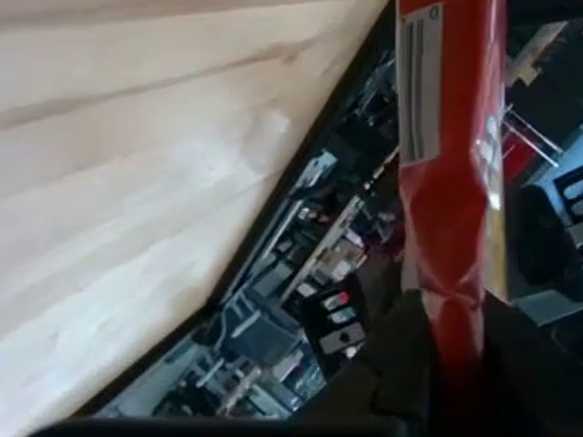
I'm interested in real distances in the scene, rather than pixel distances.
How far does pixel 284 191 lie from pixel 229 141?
0.223 metres

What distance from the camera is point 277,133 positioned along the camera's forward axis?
0.520 metres

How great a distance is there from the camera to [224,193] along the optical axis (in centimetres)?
51.9

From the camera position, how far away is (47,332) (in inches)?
16.37

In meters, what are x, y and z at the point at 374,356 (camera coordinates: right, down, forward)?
(0.012, 0.019, 0.073)

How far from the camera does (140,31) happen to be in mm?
250

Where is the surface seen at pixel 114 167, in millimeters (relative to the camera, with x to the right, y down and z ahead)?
(-99, -29, 321)

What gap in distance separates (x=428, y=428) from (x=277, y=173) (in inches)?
22.25

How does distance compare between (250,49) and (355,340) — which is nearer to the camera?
(355,340)

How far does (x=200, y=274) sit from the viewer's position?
0.667 meters

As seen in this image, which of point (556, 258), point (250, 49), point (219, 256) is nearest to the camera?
point (556, 258)

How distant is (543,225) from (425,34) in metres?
0.172

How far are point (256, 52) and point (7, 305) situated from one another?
215 mm

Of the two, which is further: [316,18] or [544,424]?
[316,18]

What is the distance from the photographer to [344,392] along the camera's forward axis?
0.063 meters

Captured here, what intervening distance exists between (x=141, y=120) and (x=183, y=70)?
0.036 metres

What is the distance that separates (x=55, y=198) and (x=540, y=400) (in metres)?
0.282

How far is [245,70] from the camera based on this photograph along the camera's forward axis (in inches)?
14.39

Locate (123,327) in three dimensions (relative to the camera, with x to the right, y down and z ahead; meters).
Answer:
(-0.166, 0.111, 0.569)

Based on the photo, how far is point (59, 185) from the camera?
0.289 metres

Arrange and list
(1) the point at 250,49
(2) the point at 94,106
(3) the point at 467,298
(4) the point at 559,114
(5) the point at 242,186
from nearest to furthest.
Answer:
(3) the point at 467,298
(2) the point at 94,106
(1) the point at 250,49
(5) the point at 242,186
(4) the point at 559,114

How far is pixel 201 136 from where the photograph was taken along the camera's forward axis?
1.261ft

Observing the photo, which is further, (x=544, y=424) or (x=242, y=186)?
(x=242, y=186)
